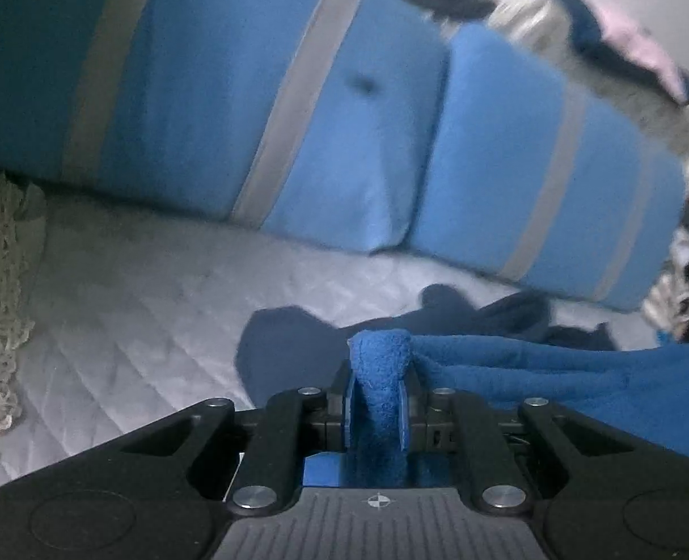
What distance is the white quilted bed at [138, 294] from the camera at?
0.34 metres
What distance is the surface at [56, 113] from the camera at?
0.30 metres
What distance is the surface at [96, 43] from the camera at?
0.29 metres
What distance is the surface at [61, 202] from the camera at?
0.36 metres
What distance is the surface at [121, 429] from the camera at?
0.24 metres
